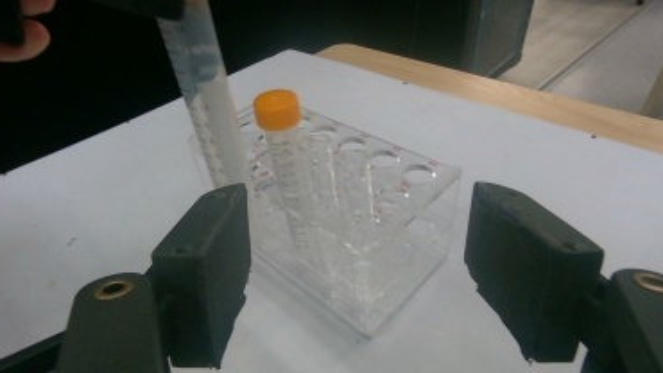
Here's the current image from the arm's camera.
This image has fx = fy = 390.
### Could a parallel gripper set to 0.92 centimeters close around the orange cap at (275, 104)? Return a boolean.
False

